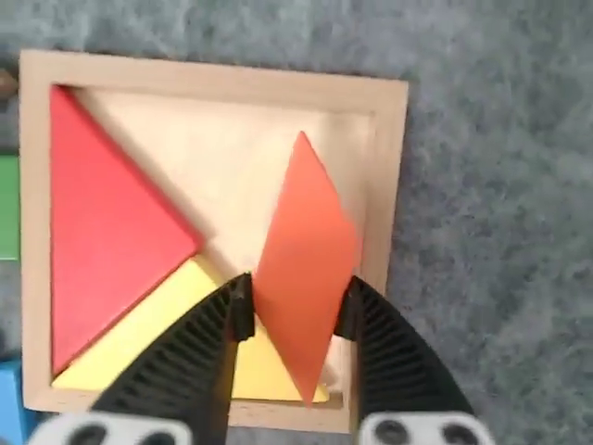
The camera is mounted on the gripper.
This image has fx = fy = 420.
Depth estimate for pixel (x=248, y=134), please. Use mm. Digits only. 144
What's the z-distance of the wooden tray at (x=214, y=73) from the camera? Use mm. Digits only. 135
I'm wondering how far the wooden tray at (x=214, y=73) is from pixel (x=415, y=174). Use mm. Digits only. 75
